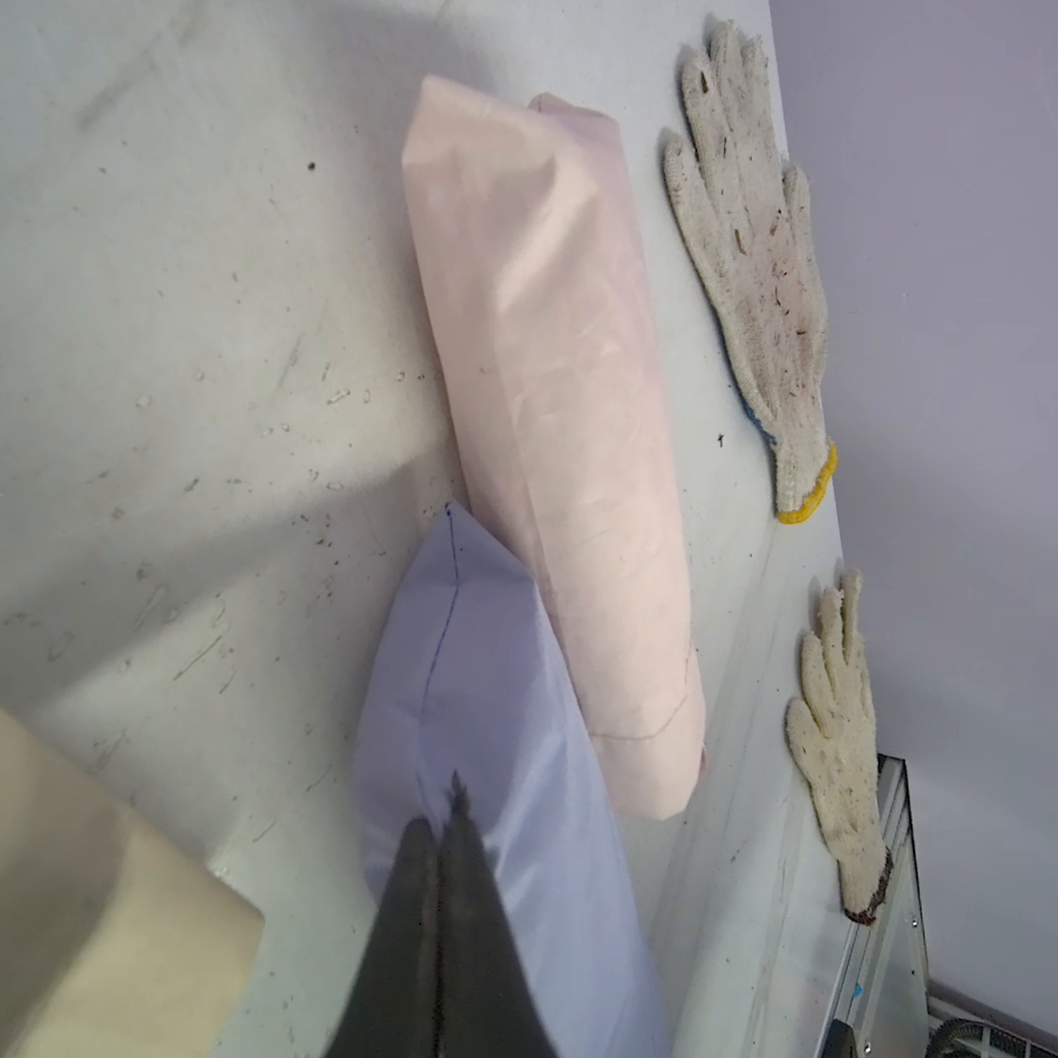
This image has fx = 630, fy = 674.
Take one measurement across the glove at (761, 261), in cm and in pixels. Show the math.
Real span ≈ 22.4 cm
Opposite edges: (692, 54), (832, 470)
Apparent span = √((832 − 692)² + (470 − 54)²) = 439 px
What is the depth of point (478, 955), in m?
0.068
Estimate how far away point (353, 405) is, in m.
0.147
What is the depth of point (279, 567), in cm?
13.4
